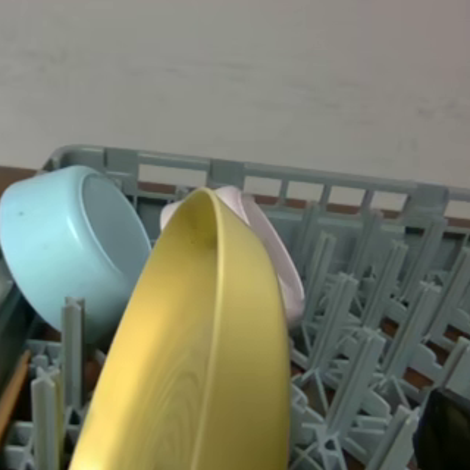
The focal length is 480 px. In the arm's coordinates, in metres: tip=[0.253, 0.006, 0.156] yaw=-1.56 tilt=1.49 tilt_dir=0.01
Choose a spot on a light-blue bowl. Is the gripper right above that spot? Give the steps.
Light-blue bowl: pixel (71, 231)
Where the gripper would land: (178, 428)
Error right in the image ~ -0.060 m
Error up in the image ~ 0.175 m
Image right, in the arm's axes = (cos(yaw), sin(yaw)) = (cos(-1.56), sin(-1.56)) = (0.011, -1.000)
Image up, in the arm's axes = (-sin(yaw), cos(yaw)) = (1.000, 0.011)
Move = error right * image right + error up * image up = -0.060 * (0.011, -1.000) + 0.175 * (1.000, 0.011) = (0.174, 0.062) m
Target = tip + move = (0.253, 0.006) + (0.174, 0.062) = (0.427, 0.068) m
Length of the move = sqrt(0.174**2 + 0.062**2) = 0.185 m
Lined up (within 0.02 m)? 0.185 >= 0.02, so no
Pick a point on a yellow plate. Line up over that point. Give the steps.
Yellow plate: pixel (162, 381)
Where the gripper would land: (178, 428)
Error right in the image ~ -0.004 m
Error up in the image ~ 0.084 m
Image right, in the arm's axes = (cos(yaw), sin(yaw)) = (cos(-1.56), sin(-1.56)) = (0.011, -1.000)
Image up, in the arm's axes = (-sin(yaw), cos(yaw)) = (1.000, 0.011)
Move = error right * image right + error up * image up = -0.004 * (0.011, -1.000) + 0.084 * (1.000, 0.011) = (0.084, 0.005) m
Target = tip + move = (0.253, 0.006) + (0.084, 0.005) = (0.337, 0.011) m
Length of the move = sqrt(0.084**2 + 0.005**2) = 0.084 m
Lined up before moving (within 0.02 m)? 0.084 >= 0.02, so no
